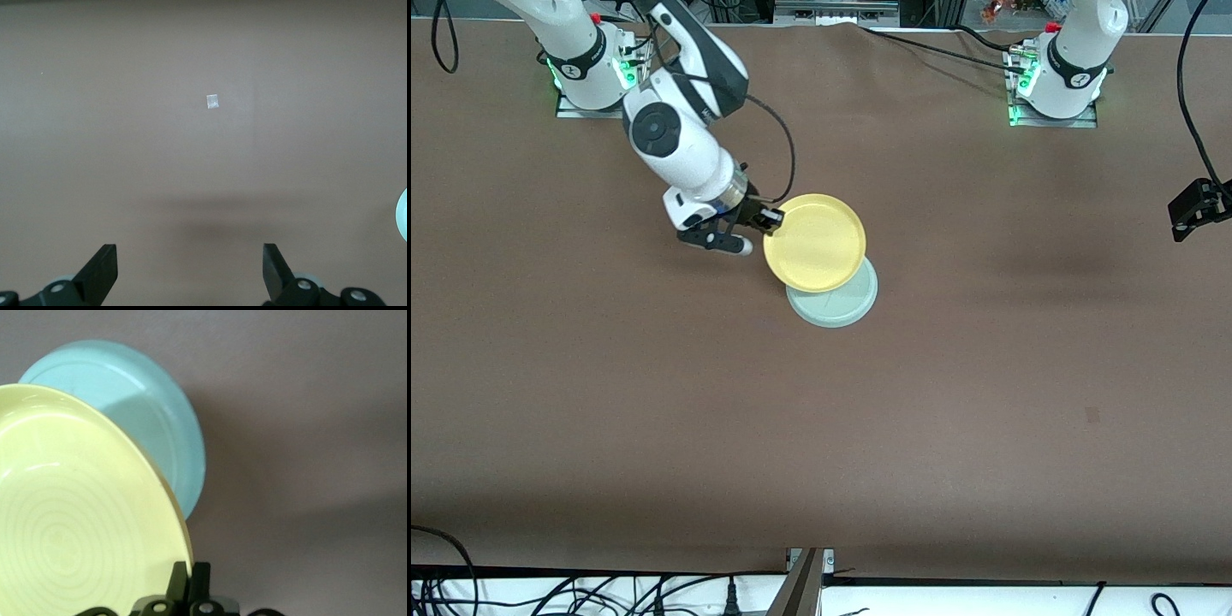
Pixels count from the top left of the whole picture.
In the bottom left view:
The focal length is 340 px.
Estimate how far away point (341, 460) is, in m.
0.237
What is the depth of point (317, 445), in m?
0.239
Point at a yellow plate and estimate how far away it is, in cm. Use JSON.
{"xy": [47, 519], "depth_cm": 19.9}
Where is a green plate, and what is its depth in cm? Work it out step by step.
Pixel: (130, 416)
Edge pixels: (58, 349), (205, 468)
Apparent span = sqrt((205 - 58)^2 + (468 - 349)^2) = 189 px
Real span: about 14.8 cm
Depth = focal length * real span / apparent span = 340 * 14.8 / 189 = 26.6 cm
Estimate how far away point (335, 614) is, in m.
0.270
